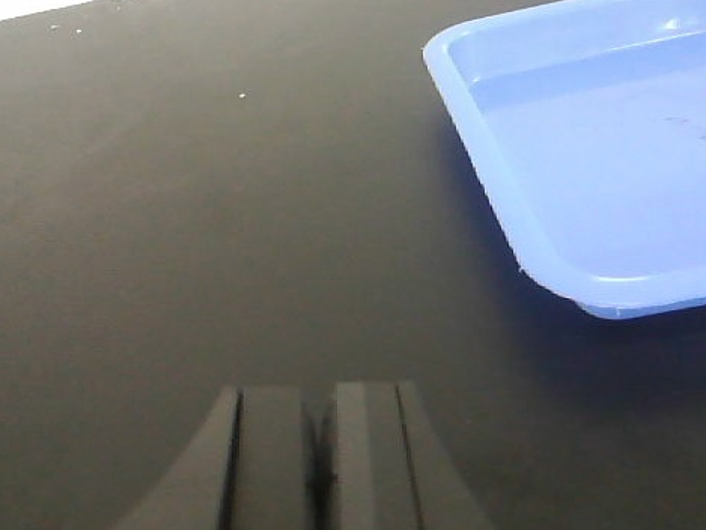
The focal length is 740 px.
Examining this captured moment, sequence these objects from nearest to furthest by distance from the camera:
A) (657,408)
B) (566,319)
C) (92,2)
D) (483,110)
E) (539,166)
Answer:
(657,408), (566,319), (539,166), (483,110), (92,2)

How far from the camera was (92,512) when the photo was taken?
0.845ft

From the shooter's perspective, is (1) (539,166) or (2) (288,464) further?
(1) (539,166)

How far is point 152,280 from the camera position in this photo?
355 mm

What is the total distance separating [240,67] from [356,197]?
0.215 metres

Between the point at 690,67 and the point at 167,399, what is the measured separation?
13.09 inches

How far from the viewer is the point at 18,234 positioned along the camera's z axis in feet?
1.348

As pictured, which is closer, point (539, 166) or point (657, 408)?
point (657, 408)

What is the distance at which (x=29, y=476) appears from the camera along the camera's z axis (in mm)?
274

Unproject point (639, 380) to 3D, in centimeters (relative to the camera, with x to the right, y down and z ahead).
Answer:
(9.9, 4.0, 26.4)

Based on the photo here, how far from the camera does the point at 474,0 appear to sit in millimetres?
563

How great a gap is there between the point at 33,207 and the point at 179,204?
96 millimetres

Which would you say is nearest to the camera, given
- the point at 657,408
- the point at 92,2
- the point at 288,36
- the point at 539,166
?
the point at 657,408

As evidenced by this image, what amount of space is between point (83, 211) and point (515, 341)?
0.260 m

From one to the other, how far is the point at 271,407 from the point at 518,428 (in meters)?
0.171

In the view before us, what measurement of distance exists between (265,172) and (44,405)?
17.8 centimetres

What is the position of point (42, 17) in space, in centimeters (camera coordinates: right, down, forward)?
(-30.4, -24.3, 71.2)

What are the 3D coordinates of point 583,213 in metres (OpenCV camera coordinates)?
(0.104, -0.023, 0.339)

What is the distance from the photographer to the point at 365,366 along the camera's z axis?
289 millimetres

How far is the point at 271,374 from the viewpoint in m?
0.295

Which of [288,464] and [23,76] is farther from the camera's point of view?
[23,76]

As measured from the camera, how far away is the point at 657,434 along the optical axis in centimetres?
24.7

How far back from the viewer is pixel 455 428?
26.0 centimetres
